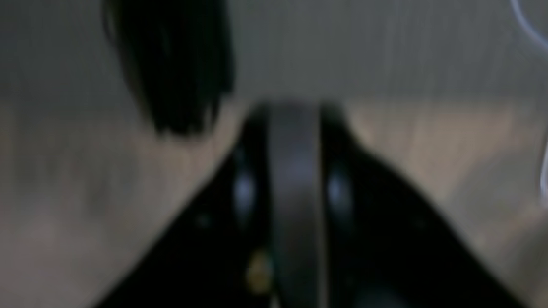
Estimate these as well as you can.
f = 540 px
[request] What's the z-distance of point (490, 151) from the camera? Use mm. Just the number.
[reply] 736
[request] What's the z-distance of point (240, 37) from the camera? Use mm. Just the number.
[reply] 650
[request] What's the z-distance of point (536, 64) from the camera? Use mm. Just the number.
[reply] 659
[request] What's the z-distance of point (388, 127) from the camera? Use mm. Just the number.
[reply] 720
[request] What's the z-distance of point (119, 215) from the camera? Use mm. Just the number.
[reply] 754
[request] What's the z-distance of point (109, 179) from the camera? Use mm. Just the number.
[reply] 719
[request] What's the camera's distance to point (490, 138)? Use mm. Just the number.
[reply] 725
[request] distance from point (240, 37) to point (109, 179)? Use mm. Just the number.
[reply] 253
